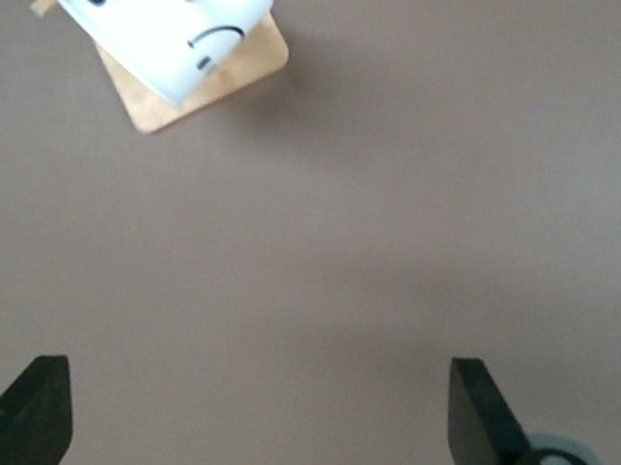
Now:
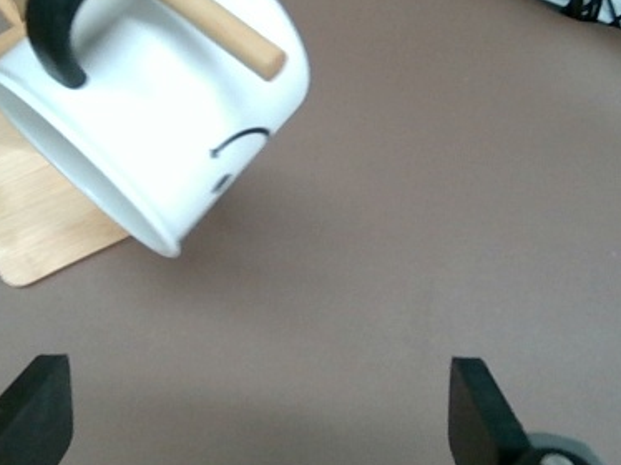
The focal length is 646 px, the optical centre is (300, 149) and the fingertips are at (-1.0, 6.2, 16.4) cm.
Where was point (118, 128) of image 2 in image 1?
[127, 29]
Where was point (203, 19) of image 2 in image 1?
out of view
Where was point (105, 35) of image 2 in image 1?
out of view
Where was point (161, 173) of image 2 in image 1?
[158, 56]
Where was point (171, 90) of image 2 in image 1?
[159, 3]
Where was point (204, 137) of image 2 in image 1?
[181, 34]
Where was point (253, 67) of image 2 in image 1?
out of view
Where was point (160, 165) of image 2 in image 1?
[156, 51]
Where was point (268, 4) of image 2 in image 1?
out of view
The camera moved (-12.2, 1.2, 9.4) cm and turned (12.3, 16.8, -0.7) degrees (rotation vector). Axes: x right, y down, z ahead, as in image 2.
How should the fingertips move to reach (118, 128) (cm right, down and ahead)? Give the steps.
In image 1: (127, 29)
Lens distortion: small
Without the rotation = (127, 29) rotated by (-12.3, -16.8, 0.7) degrees = (-94, 160)
Shift in x = -94 - 118 = -212 px
Pixels from centre = -94 - 300 = -394 px
Depth = (focal length · move right - pixels from centre · move ahead) / shift = (646 · (-12.2) - (-394) · 9.4) / (-212) = (-7881.2 - (-3703.6)) / (-212) = -4177.6 / (-212) = 19.7 cm
Right of the camera = (x - centre x) · depth / focal length = (118 - 300) · 19.7 / 646 = -5.6 cm
Down from the camera = (y - centre y) · depth / focal length = (128 - 149) · 19.7 / 646 = -0.6 cm
Offset = (right, down, depth) - fingertips = (-5.6, -0.6, 19.7) - (-1.0, 6.2, 16.4) = (-4.6, -6.8, 3.3) cm
Between the fingers? no
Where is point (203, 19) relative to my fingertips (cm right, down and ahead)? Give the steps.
In image 1: out of view, so can't triangulate
Depth ≈ 17.5 cm
Right of the camera = (x - centre x) · depth / focal length = (203 - 300) · 17.5 / 646 = -2.6 cm
Down from the camera = (y - centre y) · depth / focal length = (19 - 149) · 17.5 / 646 = -3.5 cm
Offset = (right, down, depth) - fingertips = (-2.6, -3.5, 17.5) - (-1.0, 6.2, 16.4) = (-1.6, -9.7, 1.1) cm
Between the fingers? no
